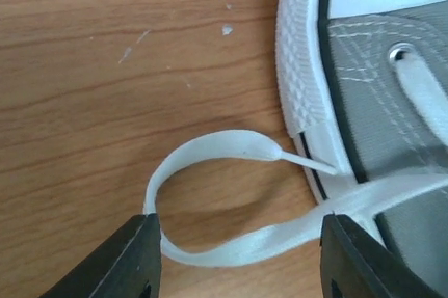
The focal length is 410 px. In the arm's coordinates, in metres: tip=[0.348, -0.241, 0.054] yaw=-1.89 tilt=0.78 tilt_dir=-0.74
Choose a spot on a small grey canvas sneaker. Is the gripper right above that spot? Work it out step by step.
Small grey canvas sneaker: pixel (431, 119)
Spot straight below the gripper: (194, 229)
Offset right in the image ~ 0.060 m
Offset up in the image ~ 0.033 m
Image right, in the arm's axes = (cos(yaw), sin(yaw)) = (cos(-1.89), sin(-1.89)) = (-0.314, -0.949)
Image up, in the arm's axes = (-sin(yaw), cos(yaw)) = (0.949, -0.314)
Move = offset right * image right + offset up * image up = 0.060 * (-0.314, -0.949) + 0.033 * (0.949, -0.314) = (0.012, -0.067) m
Target = tip + move = (0.348, -0.241) + (0.012, -0.067) = (0.360, -0.308) m
Distance to move = sqrt(0.012**2 + (-0.067)**2) = 0.068 m
Lined up (within 0.02 m)? 0.068 >= 0.02, so no
